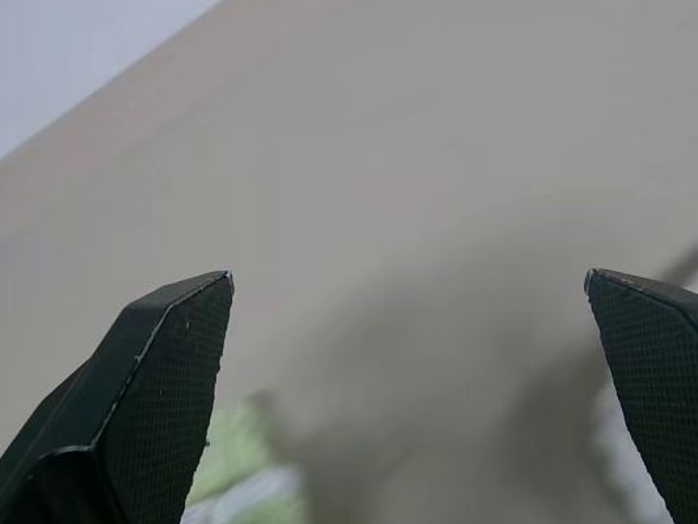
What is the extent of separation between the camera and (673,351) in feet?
0.246

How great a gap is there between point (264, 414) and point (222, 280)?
0.116 m

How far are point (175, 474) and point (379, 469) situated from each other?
4.19 inches

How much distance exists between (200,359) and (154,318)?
1.6cm

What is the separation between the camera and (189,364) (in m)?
0.083

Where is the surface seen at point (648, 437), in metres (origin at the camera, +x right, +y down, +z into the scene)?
(0.048, 0.028, 0.082)

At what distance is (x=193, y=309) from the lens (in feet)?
0.282

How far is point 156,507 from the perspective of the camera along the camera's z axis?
70 mm

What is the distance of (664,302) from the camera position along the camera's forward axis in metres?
0.078

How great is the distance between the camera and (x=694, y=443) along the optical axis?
7.0cm

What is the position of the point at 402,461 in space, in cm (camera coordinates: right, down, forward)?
(1.7, 6.4, 16.6)

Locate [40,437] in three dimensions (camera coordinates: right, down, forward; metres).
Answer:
(-0.035, 0.020, 0.060)

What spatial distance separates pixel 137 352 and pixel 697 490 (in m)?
0.078

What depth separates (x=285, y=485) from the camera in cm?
18.5

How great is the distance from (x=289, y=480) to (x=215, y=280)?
114mm

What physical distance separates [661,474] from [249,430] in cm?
14.3

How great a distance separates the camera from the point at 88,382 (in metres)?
0.065

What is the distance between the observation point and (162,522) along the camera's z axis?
7.2 cm
